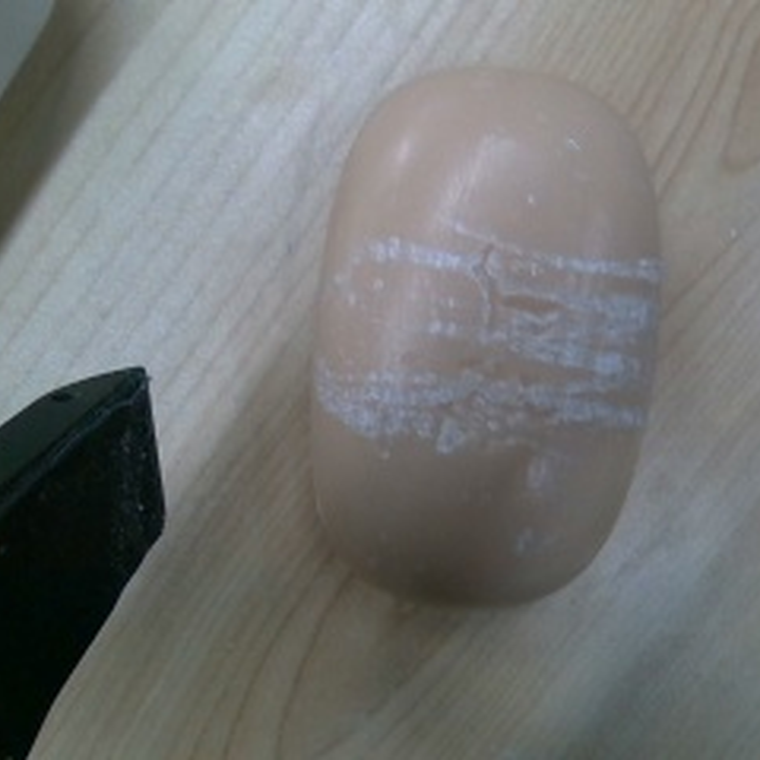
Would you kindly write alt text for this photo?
A smooth tan bar with whitish scuffs across its middle rests on a pale wood-grain surface.
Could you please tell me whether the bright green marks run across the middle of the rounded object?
The marks are whitish, not green.
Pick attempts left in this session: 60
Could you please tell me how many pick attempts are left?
60 pick attempts
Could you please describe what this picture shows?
A rounded, tan, soap-like bar with white scuffed bands and small cracks lies on a light wood-grain surface, with a black gripper tip at the left edge.
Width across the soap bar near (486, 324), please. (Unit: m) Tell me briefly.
Maybe 0.055 meters.
